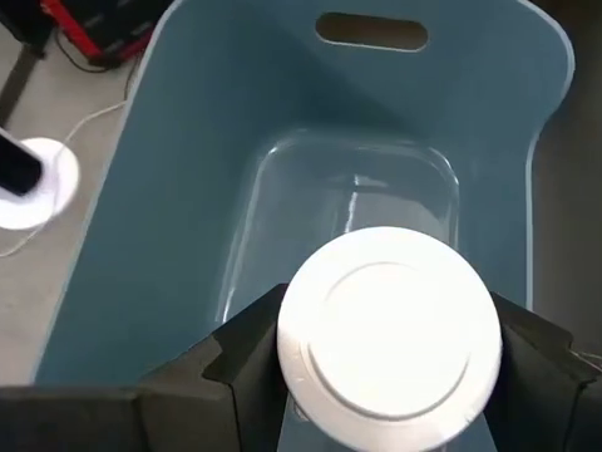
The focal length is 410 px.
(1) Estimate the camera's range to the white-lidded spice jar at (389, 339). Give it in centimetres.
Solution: 8
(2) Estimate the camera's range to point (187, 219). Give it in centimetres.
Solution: 22
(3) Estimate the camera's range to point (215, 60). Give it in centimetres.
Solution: 21
